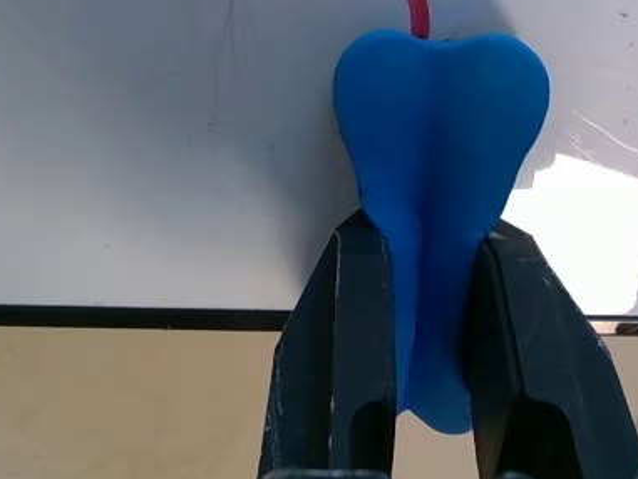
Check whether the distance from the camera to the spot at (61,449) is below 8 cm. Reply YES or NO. NO
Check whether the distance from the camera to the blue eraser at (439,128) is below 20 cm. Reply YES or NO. YES
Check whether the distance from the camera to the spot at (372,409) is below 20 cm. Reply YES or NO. YES
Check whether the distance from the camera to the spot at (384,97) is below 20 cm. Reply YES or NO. YES
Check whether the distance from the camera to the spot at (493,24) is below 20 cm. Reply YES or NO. YES
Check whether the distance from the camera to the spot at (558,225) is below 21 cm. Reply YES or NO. YES
